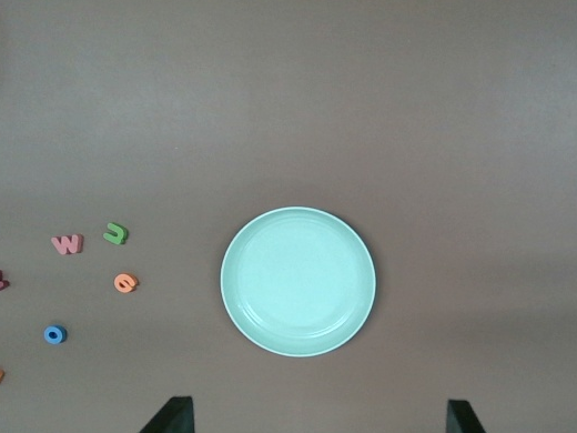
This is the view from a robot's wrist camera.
The green plate @ <297, 281> sideways from the fingers: how far? (in centimetres) A rough figure will do. Answer in a sentence.
Answer: The horizontal offset in the image from the tool tip to the green plate @ <297, 281> is 6 cm left.
How far does the hand have to reach forward to get level with the green plate @ <297, 281>? (in centimetres) A rough figure will do. Answer in a sentence.
Answer: For the fingertips to be even with the green plate @ <297, 281>, the arm must advance 41 cm.
